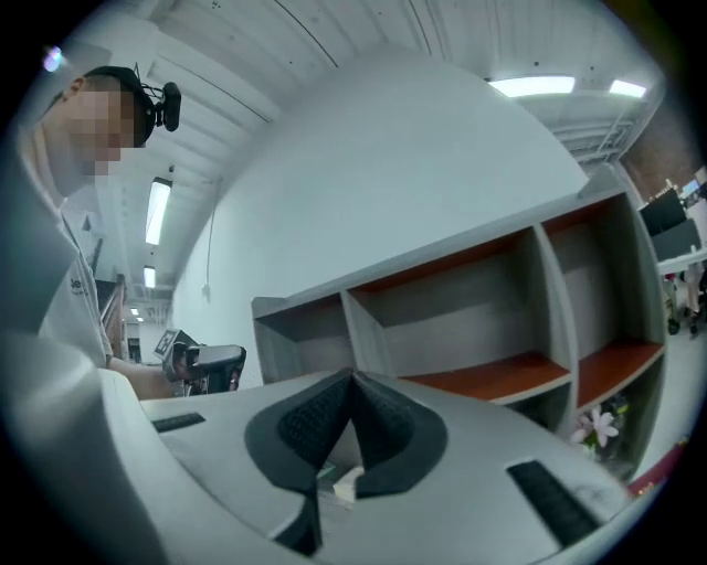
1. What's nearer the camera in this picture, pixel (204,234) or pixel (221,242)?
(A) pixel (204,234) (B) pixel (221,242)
(B) pixel (221,242)
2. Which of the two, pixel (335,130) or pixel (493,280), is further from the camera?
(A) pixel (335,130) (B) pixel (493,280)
(A) pixel (335,130)
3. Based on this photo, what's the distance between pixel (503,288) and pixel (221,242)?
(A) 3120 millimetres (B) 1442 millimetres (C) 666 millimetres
(B) 1442 millimetres
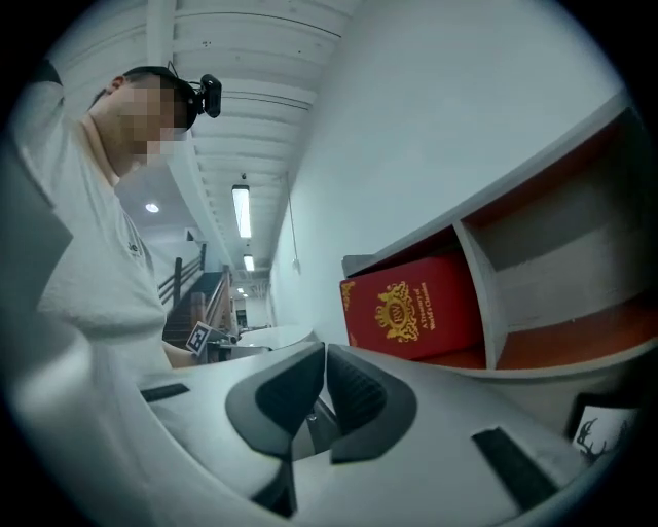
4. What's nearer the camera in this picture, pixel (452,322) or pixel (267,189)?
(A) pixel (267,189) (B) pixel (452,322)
(B) pixel (452,322)
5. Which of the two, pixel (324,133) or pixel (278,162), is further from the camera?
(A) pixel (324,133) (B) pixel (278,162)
(B) pixel (278,162)
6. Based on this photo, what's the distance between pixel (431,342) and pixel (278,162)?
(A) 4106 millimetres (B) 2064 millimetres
(B) 2064 millimetres
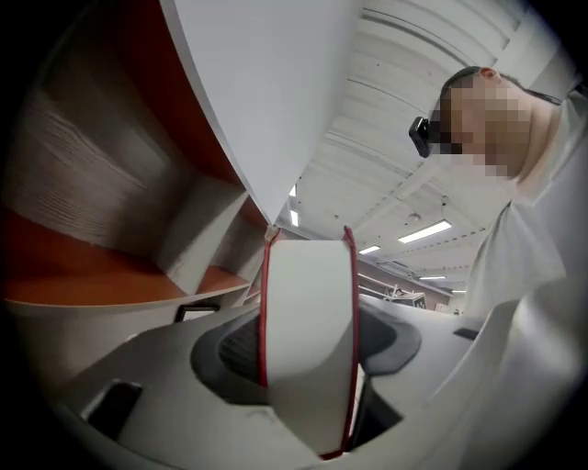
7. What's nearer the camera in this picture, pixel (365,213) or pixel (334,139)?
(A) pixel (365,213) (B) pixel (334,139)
(B) pixel (334,139)
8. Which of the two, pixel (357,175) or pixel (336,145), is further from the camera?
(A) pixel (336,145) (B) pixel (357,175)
(B) pixel (357,175)
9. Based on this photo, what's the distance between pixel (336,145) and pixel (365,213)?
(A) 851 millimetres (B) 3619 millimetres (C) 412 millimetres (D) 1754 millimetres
(D) 1754 millimetres
